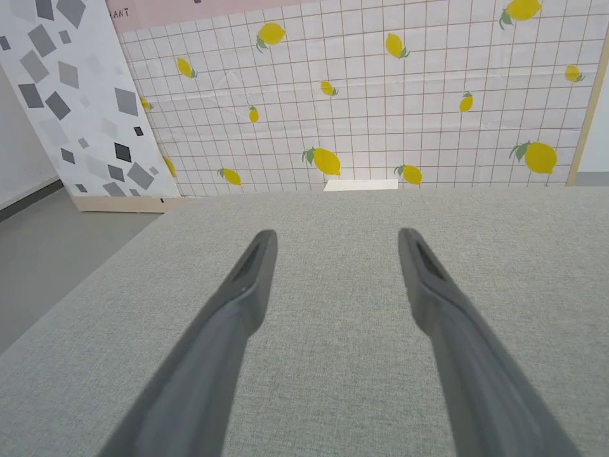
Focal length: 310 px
Which object, the spot at (110, 302) or the spot at (102, 412), has more distance to the camera? The spot at (110, 302).
Can you measure the spot at (452, 92) to the spot at (373, 32)? 25.3cm.
does the spot at (608, 165) sit further than 200cm away from the lens
Answer yes or no. No.
